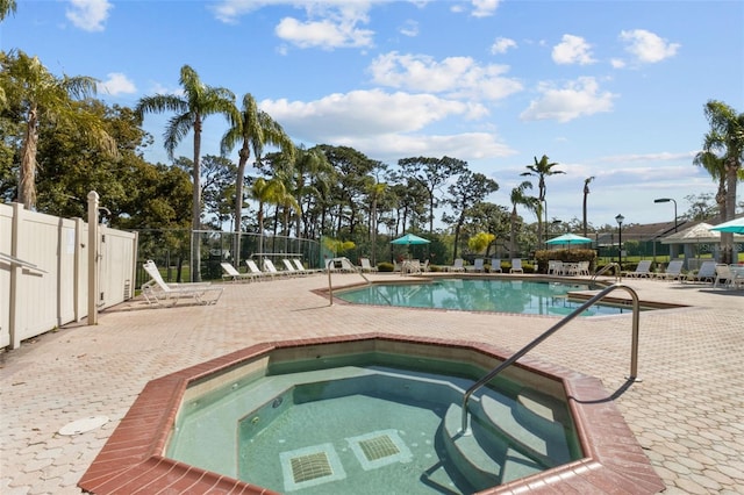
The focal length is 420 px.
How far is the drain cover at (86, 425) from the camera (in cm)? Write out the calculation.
Edge pixels: (57, 432), (109, 419)
Actual span ~ 38.6 cm
Span in the image = sqrt((109 - 57)**2 + (432 - 419)**2) = 54 px
Distance from the camera = focal length * actual span / span in the image = 420 * 38.6 / 54 = 300.2 cm
